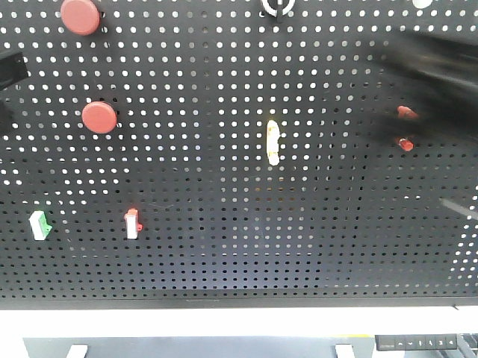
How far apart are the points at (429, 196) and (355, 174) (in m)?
0.11
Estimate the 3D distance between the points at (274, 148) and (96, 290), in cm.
37.4
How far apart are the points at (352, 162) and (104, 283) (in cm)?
41.6
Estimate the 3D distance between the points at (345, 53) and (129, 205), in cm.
34.0
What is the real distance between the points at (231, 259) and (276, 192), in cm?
13.1
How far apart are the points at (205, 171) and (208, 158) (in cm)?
1.9
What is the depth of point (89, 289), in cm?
57.9
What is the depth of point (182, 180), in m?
0.49
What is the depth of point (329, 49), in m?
0.42
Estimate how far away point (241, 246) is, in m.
0.54
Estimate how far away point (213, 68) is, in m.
0.43
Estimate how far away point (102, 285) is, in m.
0.58
